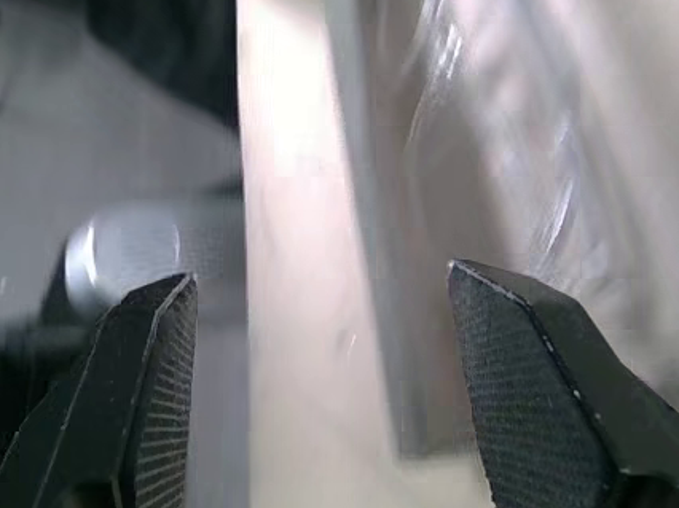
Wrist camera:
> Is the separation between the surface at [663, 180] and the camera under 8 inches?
Yes
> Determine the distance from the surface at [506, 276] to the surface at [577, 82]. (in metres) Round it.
0.06 metres
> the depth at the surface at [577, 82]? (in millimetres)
138 millimetres
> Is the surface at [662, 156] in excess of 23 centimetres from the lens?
No
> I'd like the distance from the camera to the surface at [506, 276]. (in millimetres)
95 millimetres
